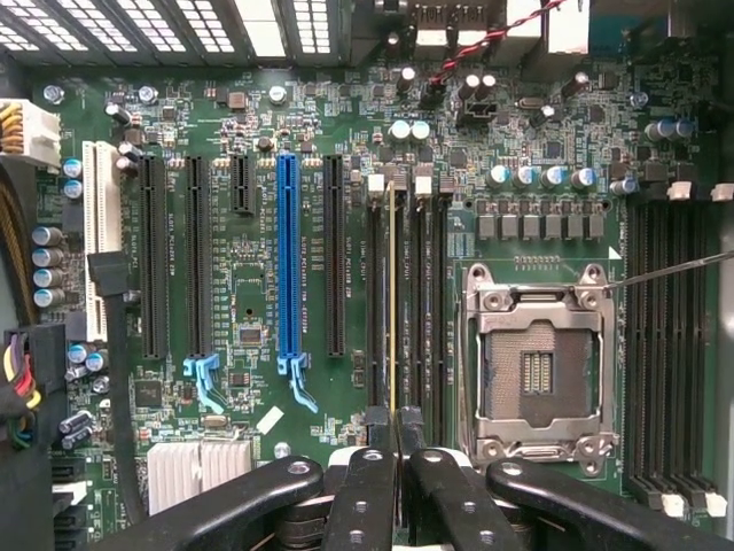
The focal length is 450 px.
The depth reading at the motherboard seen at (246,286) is 21 centimetres.
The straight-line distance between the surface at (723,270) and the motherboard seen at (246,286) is 23 centimetres.
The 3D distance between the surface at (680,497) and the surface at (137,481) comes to 25 centimetres.
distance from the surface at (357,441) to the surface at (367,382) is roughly 3 centimetres
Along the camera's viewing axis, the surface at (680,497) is 20 centimetres out.
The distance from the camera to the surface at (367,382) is 21 centimetres.
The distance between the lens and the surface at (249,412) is 21 centimetres.
